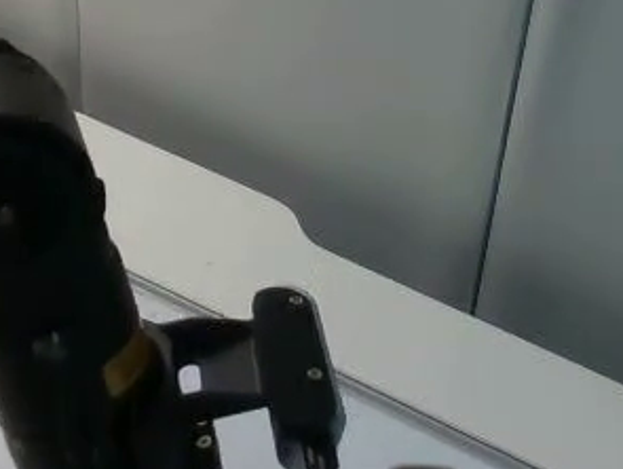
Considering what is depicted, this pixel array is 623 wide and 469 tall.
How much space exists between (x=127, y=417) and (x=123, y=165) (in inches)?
22.29

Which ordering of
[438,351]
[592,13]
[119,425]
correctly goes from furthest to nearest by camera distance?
[438,351] > [592,13] > [119,425]

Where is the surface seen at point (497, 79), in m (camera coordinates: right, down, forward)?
(0.121, -0.102, 0.834)

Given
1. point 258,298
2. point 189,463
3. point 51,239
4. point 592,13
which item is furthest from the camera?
point 592,13

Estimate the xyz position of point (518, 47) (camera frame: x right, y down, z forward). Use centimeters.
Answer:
(13.2, -12.0, 81.3)

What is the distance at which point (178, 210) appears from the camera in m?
0.937

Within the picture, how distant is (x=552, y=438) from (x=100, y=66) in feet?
1.630

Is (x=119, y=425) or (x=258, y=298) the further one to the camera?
(x=258, y=298)

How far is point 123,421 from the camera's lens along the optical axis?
0.429 m

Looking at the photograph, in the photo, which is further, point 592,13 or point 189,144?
point 189,144

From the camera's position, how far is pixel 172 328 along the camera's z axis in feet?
1.605

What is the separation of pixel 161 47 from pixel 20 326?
0.640 metres

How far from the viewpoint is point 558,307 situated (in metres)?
0.896

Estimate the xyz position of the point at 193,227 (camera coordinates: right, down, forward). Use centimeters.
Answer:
(-8.4, -0.5, 92.2)

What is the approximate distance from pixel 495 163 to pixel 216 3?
24.2 centimetres

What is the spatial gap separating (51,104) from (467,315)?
52.2 cm

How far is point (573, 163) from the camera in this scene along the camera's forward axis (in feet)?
2.726

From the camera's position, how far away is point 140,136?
1.066m

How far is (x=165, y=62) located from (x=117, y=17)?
0.052 metres

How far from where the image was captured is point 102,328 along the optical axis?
0.402 m

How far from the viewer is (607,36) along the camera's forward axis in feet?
2.529

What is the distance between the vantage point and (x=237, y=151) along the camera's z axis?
1.012 meters

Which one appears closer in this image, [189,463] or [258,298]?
[189,463]
